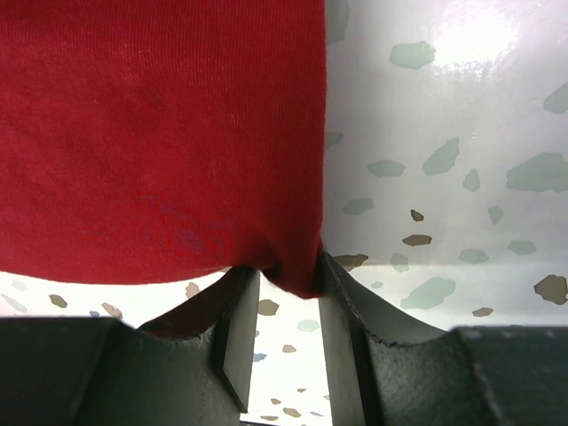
1. Looking from the camera, how much further away is point (395, 155) than point (366, 24) in centimeters? Answer in JSON.
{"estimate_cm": 2.3}
2. how far is it point (395, 155) to point (427, 198)
Report lengths in centimeters. Answer in JSON.
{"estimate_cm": 2.1}
3. distance camera point (427, 198)
Report lengths in centimeters. Answer in JSON.
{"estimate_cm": 12.0}
4. Need the farther of point (316, 71) and point (288, 197) from the camera. Answer in JSON.
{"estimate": "point (288, 197)"}
5. Where along the depth axis is point (252, 95), counting from the camera in centimeters? Answer in JSON.
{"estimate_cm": 9.9}
6. What's the camera depth reading for point (395, 59) in centimeters? Answer in JSON.
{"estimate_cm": 9.3}
7. I need the actual distance from point (366, 24) to point (288, 197), not the on-screen one. Report lengths in centimeters. Answer in JSON.
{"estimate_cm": 5.6}
